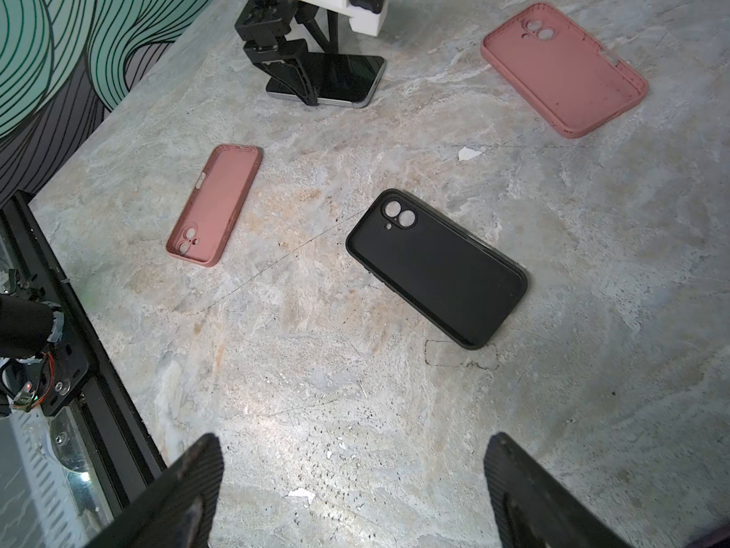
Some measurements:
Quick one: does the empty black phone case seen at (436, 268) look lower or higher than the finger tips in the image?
higher

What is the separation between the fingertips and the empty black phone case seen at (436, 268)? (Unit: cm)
approximately 20.3 cm

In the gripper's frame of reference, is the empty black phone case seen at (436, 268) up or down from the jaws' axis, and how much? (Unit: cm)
down 3.3 cm

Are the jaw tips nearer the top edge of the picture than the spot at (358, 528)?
yes

